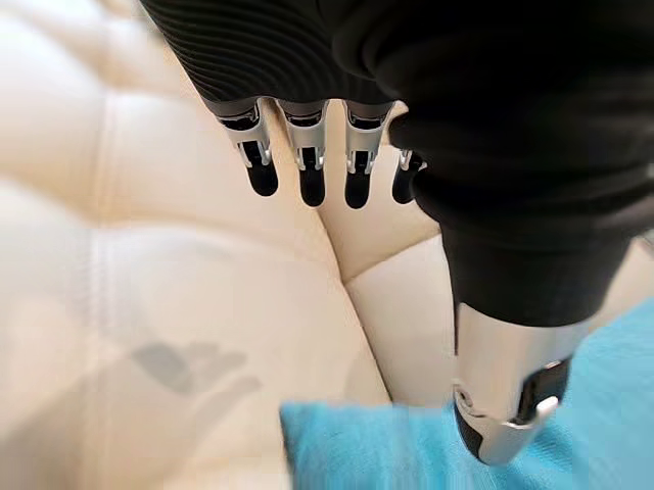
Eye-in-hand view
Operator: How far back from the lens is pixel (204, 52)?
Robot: 3.2 in.
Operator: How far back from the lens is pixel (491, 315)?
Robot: 2.3 in.
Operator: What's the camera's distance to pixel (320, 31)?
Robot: 2.7 in.
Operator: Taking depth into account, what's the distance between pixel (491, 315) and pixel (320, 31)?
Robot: 2.7 in.
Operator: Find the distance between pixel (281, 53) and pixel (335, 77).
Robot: 0.6 in.
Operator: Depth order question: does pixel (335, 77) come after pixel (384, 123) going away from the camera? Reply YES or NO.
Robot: NO.
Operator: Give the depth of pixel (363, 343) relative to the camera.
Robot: 15.5 in.
